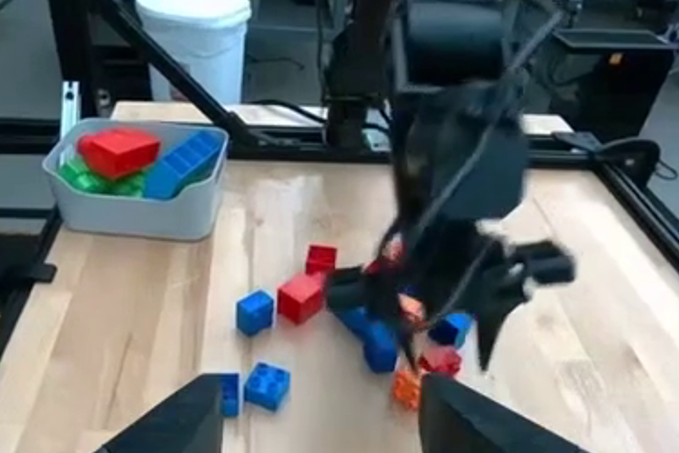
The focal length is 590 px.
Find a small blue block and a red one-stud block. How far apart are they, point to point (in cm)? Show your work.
Small blue block: at (268, 381), depth ≈ 50.5 cm
Red one-stud block: at (301, 292), depth ≈ 57.8 cm
Gap in the image plane ≈ 8.3 cm
Depth gap = 57.8 − 50.5 = 7.3 cm
Straight-line distance = √(gap in the image plane² + depth gap²) = √(8.3² + 7.3²) = 11.1 cm
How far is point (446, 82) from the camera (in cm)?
39.3
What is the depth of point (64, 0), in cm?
69.3
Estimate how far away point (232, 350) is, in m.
0.56
